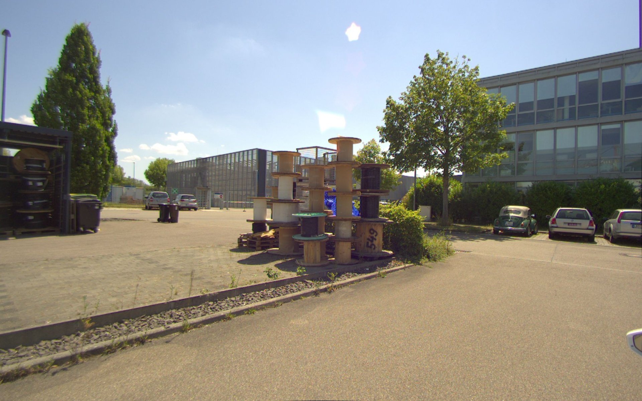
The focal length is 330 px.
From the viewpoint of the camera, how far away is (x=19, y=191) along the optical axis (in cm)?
1182

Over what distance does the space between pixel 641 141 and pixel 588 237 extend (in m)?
11.5

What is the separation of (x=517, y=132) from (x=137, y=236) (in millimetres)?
27071

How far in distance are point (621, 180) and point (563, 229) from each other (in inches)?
293

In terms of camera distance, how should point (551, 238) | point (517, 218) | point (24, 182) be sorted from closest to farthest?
point (24, 182) < point (551, 238) < point (517, 218)

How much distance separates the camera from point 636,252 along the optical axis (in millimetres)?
11132

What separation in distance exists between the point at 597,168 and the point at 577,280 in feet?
68.7

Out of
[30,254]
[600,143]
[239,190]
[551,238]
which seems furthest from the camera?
[239,190]

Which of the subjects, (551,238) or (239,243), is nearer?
(239,243)

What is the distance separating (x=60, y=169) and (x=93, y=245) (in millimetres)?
5912

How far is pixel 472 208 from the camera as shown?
23.4 meters

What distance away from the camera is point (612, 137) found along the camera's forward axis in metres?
24.9

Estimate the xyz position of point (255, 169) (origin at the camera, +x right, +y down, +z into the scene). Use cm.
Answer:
(-1057, -501, 5118)

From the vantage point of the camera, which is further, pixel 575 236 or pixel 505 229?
pixel 505 229

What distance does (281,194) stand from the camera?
28.5 feet

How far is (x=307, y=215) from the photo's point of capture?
730 centimetres

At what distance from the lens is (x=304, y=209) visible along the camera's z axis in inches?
316

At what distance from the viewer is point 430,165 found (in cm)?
2270

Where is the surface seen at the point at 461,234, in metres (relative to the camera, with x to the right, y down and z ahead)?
(6.41, 1.38, 15.24)

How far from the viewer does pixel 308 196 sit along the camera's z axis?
818cm

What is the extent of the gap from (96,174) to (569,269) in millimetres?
18914

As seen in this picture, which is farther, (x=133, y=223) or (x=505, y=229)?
(x=505, y=229)

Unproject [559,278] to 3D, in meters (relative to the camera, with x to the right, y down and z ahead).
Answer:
(4.83, 1.48, 6.74)
